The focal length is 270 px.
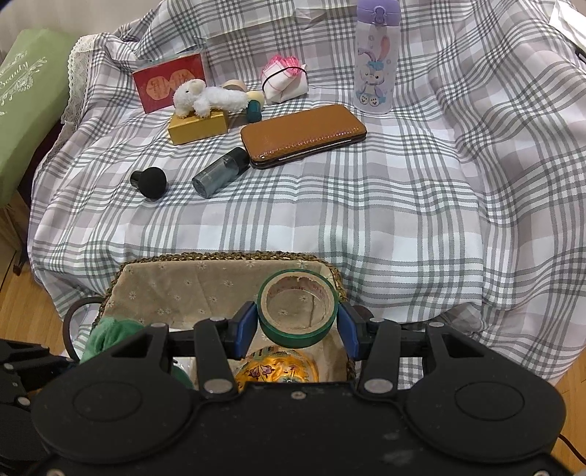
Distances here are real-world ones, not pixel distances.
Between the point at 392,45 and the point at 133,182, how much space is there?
38.8 centimetres

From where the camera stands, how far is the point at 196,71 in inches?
15.80

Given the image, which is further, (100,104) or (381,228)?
(100,104)

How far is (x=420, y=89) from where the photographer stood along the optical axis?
0.362m

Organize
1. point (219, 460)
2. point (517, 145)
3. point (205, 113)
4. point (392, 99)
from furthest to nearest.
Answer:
point (392, 99) → point (205, 113) → point (517, 145) → point (219, 460)

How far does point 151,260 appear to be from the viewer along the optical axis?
0.257 meters

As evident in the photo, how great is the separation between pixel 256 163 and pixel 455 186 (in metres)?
0.222

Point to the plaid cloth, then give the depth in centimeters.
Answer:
[403, 205], 25.9 centimeters

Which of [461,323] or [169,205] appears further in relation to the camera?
[169,205]

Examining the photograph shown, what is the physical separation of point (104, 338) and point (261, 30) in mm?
513

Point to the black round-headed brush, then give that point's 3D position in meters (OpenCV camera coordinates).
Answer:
[149,182], at (-0.180, -0.070, 0.286)

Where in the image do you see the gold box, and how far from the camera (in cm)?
[198, 128], 35.2 cm

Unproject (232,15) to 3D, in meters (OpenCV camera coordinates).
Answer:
(-0.125, -0.416, 0.365)

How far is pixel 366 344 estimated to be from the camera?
9.2 cm

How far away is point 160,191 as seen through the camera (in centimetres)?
29.7

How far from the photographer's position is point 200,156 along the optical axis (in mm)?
341

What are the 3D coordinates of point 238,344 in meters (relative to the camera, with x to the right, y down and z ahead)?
(-0.023, 0.038, 0.095)

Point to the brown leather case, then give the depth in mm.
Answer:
(303,134), 317 mm

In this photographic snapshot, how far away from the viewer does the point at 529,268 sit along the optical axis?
187 mm

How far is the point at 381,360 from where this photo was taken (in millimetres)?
67

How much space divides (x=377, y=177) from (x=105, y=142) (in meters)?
0.449
